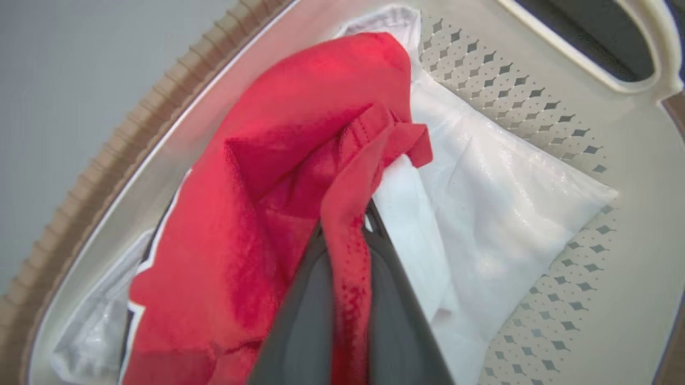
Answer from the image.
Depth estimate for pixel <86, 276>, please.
~11.9 cm
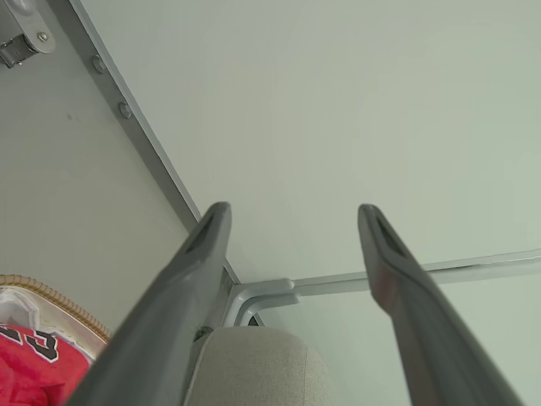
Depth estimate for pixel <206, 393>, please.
~59.8 cm
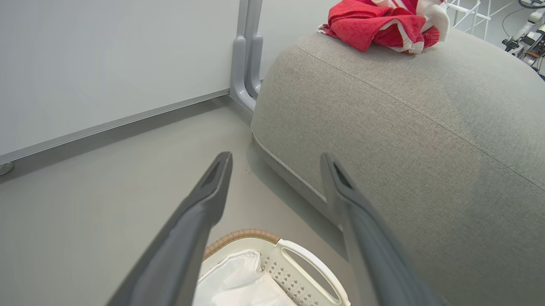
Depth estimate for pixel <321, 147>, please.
~39.3 cm
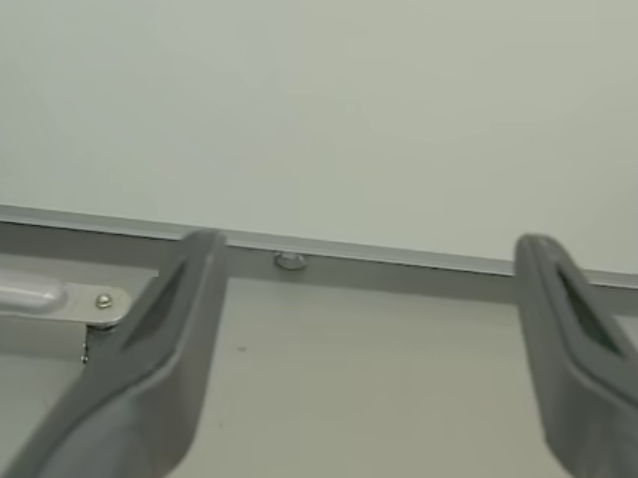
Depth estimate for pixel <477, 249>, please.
~81.8 cm
